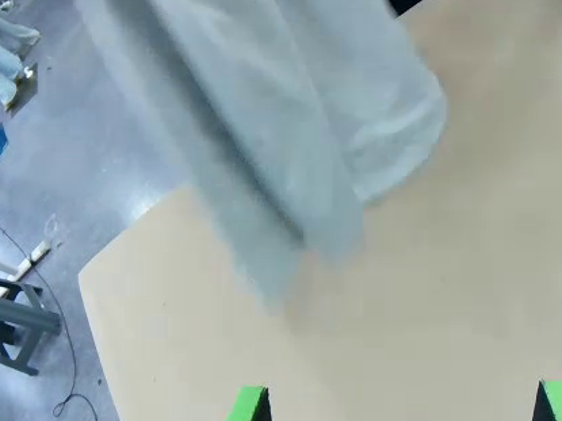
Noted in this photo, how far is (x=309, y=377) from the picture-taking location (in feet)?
1.562

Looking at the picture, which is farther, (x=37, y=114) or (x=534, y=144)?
(x=37, y=114)

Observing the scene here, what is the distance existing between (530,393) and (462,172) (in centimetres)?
23.2

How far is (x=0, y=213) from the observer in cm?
253.3

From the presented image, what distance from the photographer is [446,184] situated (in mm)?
486

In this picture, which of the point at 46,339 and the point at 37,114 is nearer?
the point at 46,339

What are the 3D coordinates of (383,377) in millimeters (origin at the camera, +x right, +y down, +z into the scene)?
(97, 159, 442)

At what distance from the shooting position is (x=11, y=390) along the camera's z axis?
1969mm

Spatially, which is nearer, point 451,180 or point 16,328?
point 451,180

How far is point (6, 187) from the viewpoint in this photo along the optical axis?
260.7 cm

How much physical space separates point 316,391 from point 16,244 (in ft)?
7.701

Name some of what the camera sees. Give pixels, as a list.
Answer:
- hanging pants (252,94)

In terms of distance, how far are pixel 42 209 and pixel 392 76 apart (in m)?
2.296

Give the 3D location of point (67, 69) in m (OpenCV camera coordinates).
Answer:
(-1.339, -0.882, 2.780)

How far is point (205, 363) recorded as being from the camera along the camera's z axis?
53.8 centimetres

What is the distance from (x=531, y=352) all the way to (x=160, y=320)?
0.428 metres

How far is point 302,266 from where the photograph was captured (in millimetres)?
527

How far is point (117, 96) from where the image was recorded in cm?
237.0
